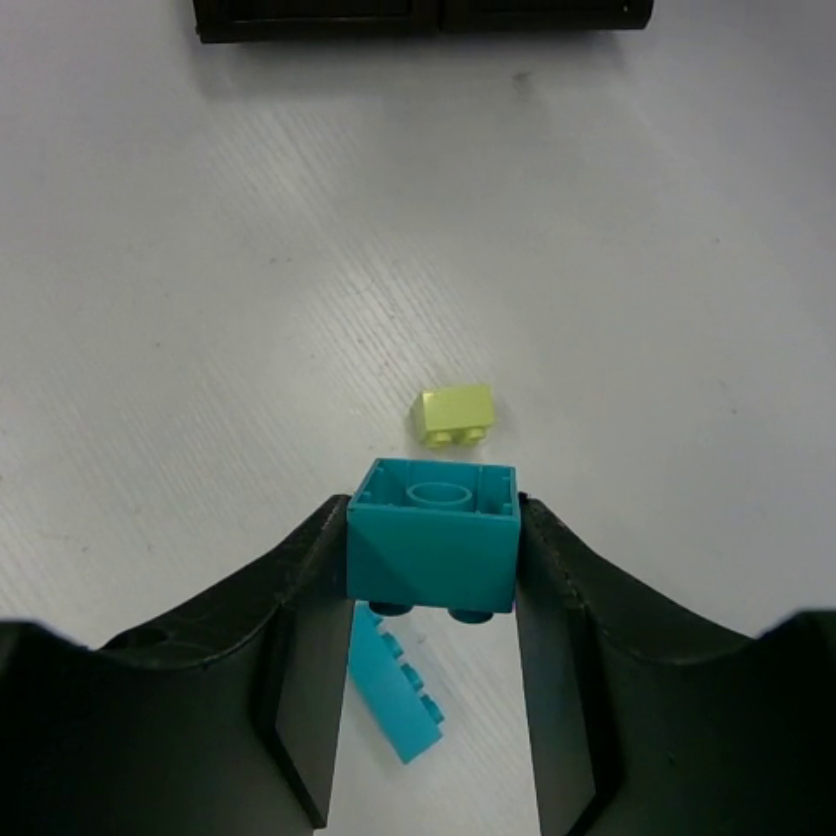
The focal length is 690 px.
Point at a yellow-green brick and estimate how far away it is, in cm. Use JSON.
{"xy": [457, 413], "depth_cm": 30.3}
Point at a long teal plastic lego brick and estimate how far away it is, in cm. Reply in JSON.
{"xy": [391, 687], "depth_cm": 27.3}
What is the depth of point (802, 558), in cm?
34.9
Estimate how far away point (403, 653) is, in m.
0.31
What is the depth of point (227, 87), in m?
0.35
